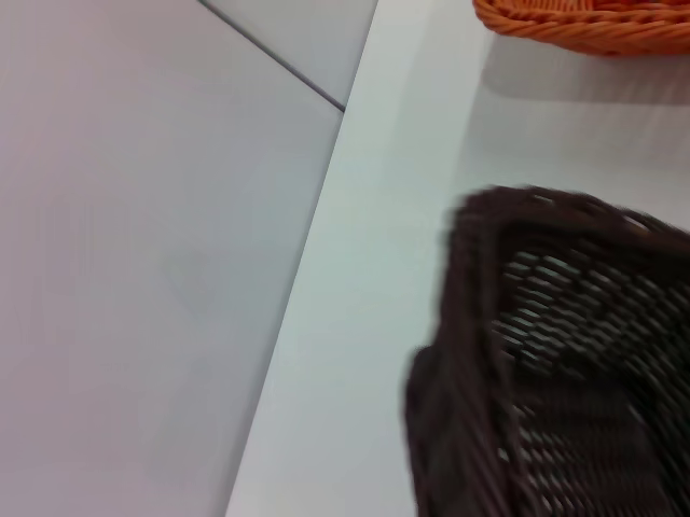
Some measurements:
(1) Distance of the spot at <157, 431> from the lens, in inches? A rough figure will do. Return JSON.
Solution: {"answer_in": 21}
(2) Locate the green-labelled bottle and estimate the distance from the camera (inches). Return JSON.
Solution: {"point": null, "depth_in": null}
(3) Check: the spot at <661, 204> nearer than 30 inches to camera? Return JSON.
Solution: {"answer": true}
(4) Where in the image can you see the grey wall? Return JSON.
Solution: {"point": [141, 270]}
